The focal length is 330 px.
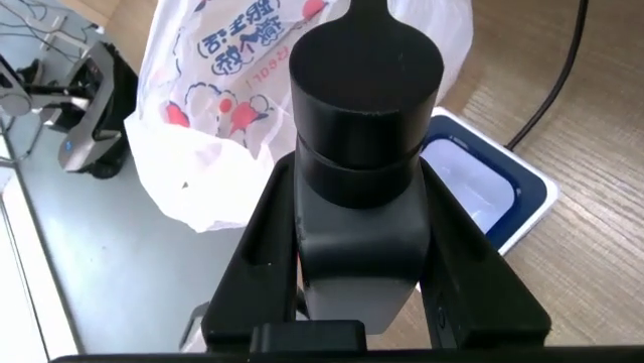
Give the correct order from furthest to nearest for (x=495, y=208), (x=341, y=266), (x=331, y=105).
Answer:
1. (x=495, y=208)
2. (x=341, y=266)
3. (x=331, y=105)

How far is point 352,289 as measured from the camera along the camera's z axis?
0.325 feet

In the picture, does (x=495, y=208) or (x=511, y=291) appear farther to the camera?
(x=495, y=208)

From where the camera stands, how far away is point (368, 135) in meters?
0.07

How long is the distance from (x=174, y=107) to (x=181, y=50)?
52 mm

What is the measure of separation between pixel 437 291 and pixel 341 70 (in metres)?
0.06

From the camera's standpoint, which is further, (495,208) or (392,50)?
(495,208)

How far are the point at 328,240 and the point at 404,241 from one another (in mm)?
20

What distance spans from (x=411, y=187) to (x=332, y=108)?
39 millimetres

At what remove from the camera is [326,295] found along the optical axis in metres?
0.10

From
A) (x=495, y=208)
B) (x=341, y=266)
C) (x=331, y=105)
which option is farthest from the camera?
(x=495, y=208)

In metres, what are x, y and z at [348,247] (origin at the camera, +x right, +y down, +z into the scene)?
(0.007, 0.018, 0.086)

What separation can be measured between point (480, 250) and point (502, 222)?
0.473ft

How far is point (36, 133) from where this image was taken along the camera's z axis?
7.450 feet

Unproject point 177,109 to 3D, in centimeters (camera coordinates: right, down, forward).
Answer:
(-13.9, -6.8, 31.5)

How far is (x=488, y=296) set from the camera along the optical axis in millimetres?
71

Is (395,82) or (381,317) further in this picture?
(381,317)

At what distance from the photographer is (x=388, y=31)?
0.241ft

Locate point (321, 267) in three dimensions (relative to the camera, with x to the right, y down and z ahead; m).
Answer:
(0.000, 0.024, 0.089)

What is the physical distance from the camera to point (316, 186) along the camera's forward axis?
8.7cm

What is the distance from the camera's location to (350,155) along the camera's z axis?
72mm

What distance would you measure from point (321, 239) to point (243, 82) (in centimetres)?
34.0

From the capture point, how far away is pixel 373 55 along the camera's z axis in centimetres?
7.0
